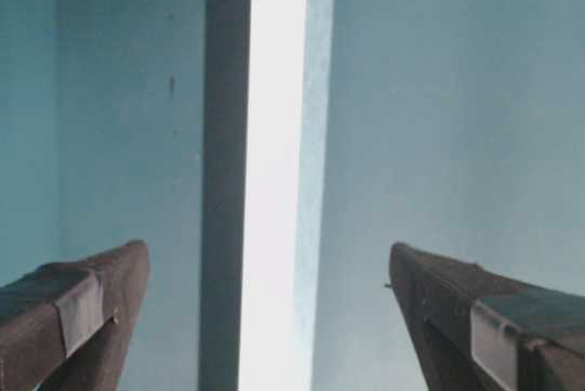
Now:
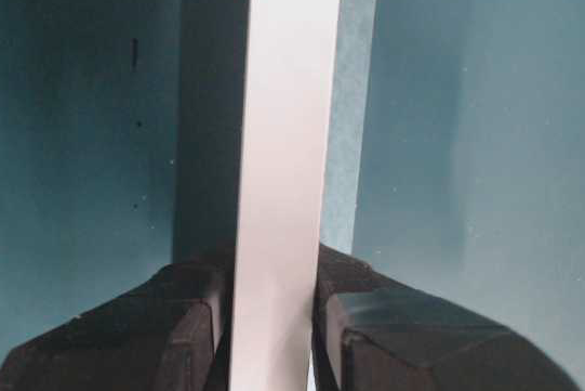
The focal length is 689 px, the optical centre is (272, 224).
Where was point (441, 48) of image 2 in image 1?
[377, 79]
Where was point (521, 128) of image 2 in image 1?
[434, 132]
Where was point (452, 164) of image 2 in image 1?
[387, 157]
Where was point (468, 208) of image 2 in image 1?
[399, 187]
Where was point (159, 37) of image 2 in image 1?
[189, 74]
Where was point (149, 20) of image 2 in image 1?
[182, 62]
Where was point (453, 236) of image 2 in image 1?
[389, 207]
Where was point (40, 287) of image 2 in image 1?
[107, 243]
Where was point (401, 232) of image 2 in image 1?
[354, 204]
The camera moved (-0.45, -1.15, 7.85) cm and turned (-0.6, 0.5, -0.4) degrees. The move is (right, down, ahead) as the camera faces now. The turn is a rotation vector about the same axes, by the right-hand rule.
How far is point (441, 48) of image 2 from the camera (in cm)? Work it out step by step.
Same point in image 1: (377, 79)
Lens distortion: small
Corrected for the turn = (377, 79) rotated by (0.6, -0.5, 0.4) degrees = (372, 72)
Shift in x = 372 - 441 = -69 px
Pixels from centre = 372 - 272 = 100 px
Depth = (focal length × move right - pixels from centre × move ahead) / shift = (689 × (-0.45) - 100 × 7.85) / (-69) = (-310.05 - 785) / (-69) = -1095.05 / (-69) = 15.9 cm
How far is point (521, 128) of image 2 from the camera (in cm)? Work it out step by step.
Same point in image 1: (434, 132)
Lens distortion: small
Corrected for the turn = (434, 132) rotated by (0.6, -0.5, 0.4) degrees = (429, 126)
Shift in x = 429 - 521 = -92 px
Pixels from centre = 429 - 272 = 157 px
Depth = (focal length × move right - pixels from centre × move ahead) / shift = (689 × (-0.45) - 157 × 7.85) / (-92) = (-310.05 - 1232.45) / (-92) = -1542.5 / (-92) = 16.8 cm
